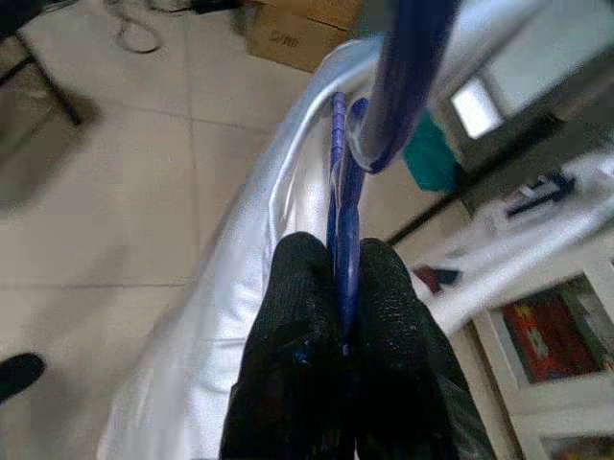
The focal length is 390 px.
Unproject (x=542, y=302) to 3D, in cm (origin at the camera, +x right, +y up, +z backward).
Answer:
(67.8, -22.5, -110.3)

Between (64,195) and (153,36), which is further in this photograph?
(153,36)

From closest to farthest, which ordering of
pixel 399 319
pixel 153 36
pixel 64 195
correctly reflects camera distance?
pixel 399 319, pixel 64 195, pixel 153 36

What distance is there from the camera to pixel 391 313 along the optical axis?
0.065 m

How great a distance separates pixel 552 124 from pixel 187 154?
83.1 cm

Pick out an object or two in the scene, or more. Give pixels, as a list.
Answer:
- blue hanger (344, 201)

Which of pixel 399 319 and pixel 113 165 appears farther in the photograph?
pixel 113 165

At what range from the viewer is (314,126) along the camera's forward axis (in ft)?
0.411

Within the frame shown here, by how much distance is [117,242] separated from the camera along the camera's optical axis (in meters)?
0.860

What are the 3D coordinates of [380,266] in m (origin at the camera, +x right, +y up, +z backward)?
(0.014, -0.008, -0.076)

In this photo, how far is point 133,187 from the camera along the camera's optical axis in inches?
36.41

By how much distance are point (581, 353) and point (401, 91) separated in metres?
1.202

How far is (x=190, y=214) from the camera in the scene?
0.954 meters

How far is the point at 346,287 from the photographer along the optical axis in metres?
0.072

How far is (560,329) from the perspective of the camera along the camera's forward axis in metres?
1.046

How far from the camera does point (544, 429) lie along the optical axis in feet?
3.213

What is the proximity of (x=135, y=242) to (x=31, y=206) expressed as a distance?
0.226 metres
